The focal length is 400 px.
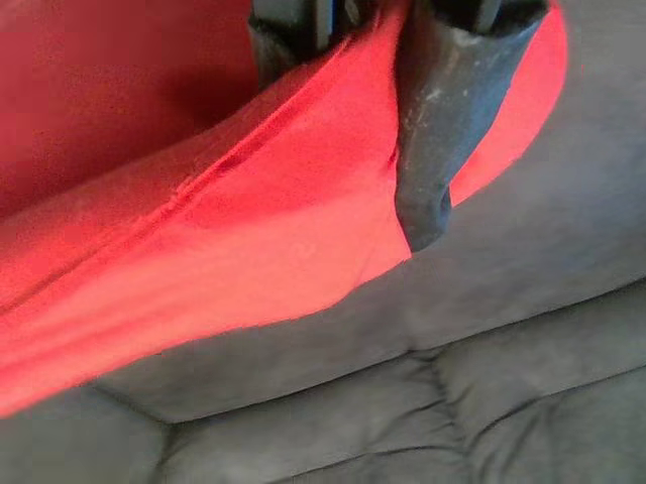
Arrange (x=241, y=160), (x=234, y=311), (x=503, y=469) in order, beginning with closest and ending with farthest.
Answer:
(x=241, y=160) < (x=234, y=311) < (x=503, y=469)

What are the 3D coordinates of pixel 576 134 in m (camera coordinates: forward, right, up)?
(0.419, 0.267, 0.120)

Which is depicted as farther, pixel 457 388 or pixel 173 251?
pixel 457 388

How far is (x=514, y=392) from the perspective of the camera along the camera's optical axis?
0.665 metres

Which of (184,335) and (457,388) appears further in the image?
(457,388)

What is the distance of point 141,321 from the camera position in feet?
0.241

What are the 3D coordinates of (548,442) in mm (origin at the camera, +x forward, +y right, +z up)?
(626, 353, -310)

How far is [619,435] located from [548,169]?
450 mm

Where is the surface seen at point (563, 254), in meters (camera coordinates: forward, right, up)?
(0.553, 0.333, -0.011)

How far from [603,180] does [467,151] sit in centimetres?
51.1

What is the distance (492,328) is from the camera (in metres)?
0.691

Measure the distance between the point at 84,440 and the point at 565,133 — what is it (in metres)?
0.734

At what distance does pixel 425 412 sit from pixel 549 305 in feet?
0.915

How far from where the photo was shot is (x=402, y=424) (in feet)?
2.236

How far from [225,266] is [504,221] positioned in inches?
18.95

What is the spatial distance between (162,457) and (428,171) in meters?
0.825

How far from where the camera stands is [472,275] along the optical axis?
55.6 centimetres

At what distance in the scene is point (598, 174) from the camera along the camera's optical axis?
1.502 feet

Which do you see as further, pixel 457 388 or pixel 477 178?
pixel 457 388

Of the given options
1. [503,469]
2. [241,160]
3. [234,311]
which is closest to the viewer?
[241,160]

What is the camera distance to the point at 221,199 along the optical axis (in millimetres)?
57

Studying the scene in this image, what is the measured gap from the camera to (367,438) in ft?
2.219

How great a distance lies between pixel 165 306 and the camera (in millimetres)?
71
